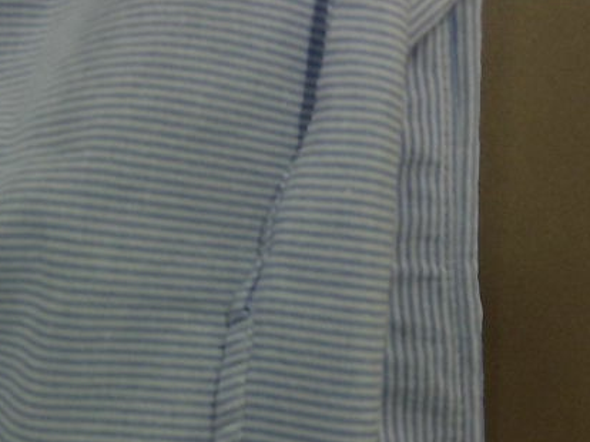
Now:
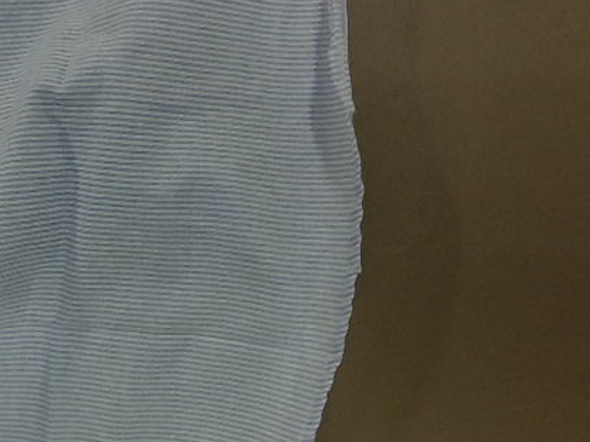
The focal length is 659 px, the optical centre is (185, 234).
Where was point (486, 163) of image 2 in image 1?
out of view
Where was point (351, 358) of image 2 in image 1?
out of view
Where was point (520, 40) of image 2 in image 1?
out of view
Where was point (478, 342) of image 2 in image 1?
out of view
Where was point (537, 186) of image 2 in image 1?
out of view
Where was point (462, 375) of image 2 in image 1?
out of view
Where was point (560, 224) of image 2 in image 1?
out of view
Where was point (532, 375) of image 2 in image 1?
out of view
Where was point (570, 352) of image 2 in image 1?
out of view
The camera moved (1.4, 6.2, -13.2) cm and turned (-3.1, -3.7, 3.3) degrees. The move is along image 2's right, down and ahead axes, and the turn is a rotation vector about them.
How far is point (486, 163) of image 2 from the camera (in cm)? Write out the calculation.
In image 1: out of view, so can't triangulate
Depth by eye ≈ 29.3 cm
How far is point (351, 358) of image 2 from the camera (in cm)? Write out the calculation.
In image 1: out of view, so can't triangulate
Depth by eye ≈ 29.1 cm
